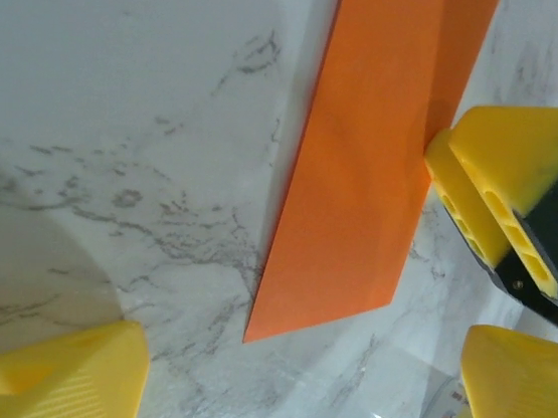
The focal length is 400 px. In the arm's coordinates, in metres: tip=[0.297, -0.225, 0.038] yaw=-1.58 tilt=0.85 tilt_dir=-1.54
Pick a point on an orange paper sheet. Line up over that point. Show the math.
Orange paper sheet: pixel (405, 42)
Where the gripper would land: (230, 294)
Gap right in the picture ≈ 0.078 m
Gap up in the picture ≈ 0.063 m
Picture right, in the arm's axes = (cos(yaw), sin(yaw)) = (cos(-1.58), sin(-1.58)) = (-0.009, -1.000)
Picture up, in the arm's axes = (-sin(yaw), cos(yaw)) = (1.000, -0.009)
Move = gap right * picture right + gap up * picture up = 0.078 * (-0.009, -1.000) + 0.063 * (1.000, -0.009) = (0.062, -0.079) m
Target = tip + move = (0.297, -0.225) + (0.062, -0.079) = (0.359, -0.304) m
Distance to move = sqrt(0.062^2 + (-0.079)^2) = 0.100 m
Lined up to begin with (within 0.02 m)? 0.100 >= 0.02, so no
